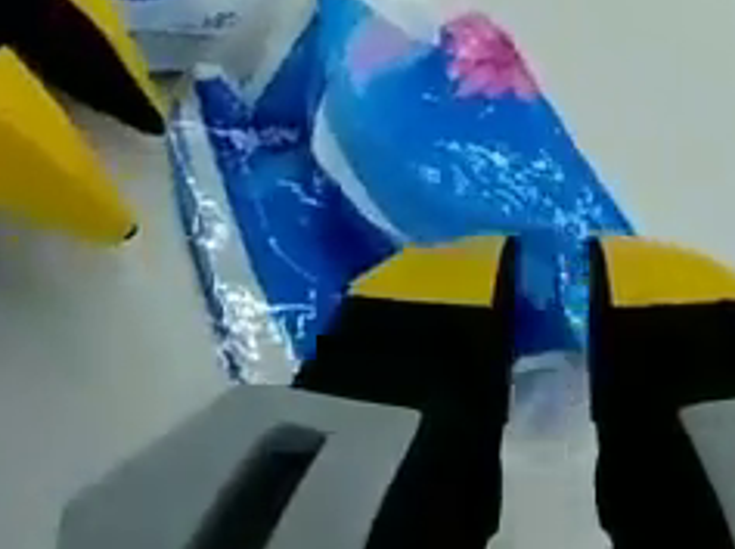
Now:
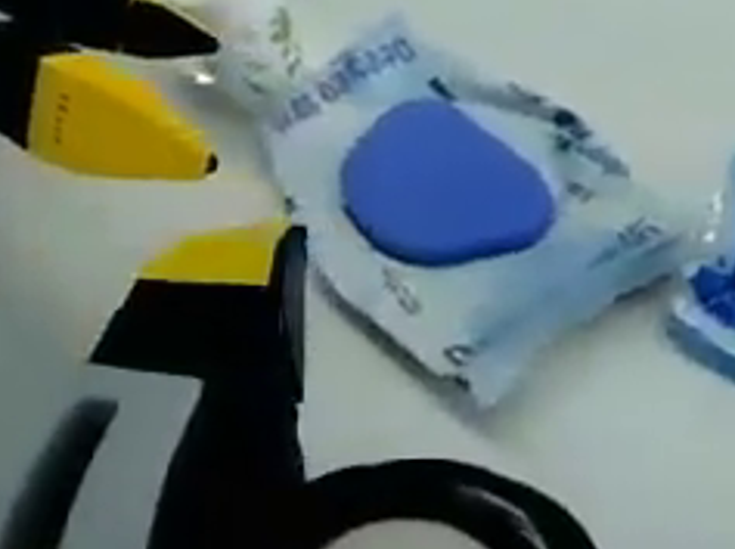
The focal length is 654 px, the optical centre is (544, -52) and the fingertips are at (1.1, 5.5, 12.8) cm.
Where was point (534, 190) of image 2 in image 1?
out of view
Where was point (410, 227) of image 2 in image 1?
out of view
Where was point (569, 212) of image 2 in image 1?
out of view
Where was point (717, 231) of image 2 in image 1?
[265, 53]
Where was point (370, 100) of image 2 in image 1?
out of view
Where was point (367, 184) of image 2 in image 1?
out of view
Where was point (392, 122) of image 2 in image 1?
out of view
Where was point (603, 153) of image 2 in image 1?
out of view
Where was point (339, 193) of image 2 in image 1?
out of view
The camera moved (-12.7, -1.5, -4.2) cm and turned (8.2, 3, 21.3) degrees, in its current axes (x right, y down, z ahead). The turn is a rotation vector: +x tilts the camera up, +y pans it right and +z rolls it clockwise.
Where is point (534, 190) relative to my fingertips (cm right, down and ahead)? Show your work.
Same point in image 1: out of view, so can't triangulate
Depth ~ 25.1 cm
Right of the camera ~ -0.4 cm
Down from the camera ~ 9.8 cm
Offset = (right, down, depth) - fingertips = (-0.4, 9.8, 25.1) - (1.1, 5.5, 12.8) = (-1.5, 4.3, 12.3) cm
Between the fingers? no
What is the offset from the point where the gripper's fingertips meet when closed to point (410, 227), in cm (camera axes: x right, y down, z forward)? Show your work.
Same point in image 1: out of view, so can't triangulate
Depth ~ 23.9 cm
Right of the camera ~ -5.3 cm
Down from the camera ~ 11.1 cm
Offset = (right, down, depth) - fingertips = (-5.3, 11.1, 23.9) - (1.1, 5.5, 12.8) = (-6.4, 5.6, 11.1) cm
Between the fingers? no
